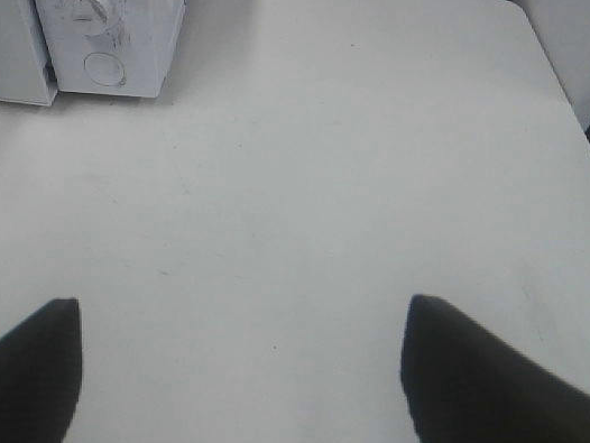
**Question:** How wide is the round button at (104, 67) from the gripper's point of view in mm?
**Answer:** 34

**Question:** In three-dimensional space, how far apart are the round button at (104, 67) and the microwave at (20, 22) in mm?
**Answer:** 75

